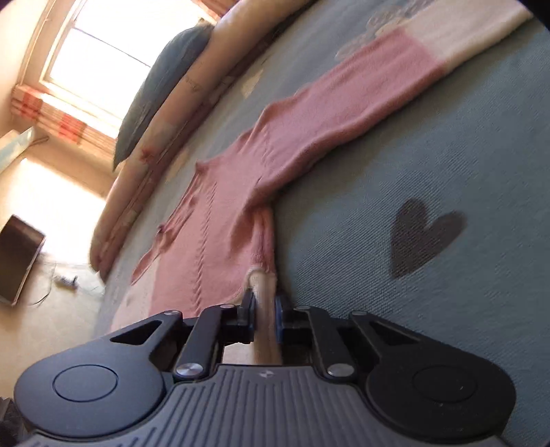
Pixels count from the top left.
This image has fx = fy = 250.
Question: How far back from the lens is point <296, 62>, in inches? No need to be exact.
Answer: The depth is 14 in.

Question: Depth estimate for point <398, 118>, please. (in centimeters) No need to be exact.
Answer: 13 cm, roughly.

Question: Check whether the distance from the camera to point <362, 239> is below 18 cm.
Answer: Yes.

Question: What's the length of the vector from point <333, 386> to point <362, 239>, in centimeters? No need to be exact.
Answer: roughly 9 cm

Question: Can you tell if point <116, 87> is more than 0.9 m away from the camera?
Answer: Yes.

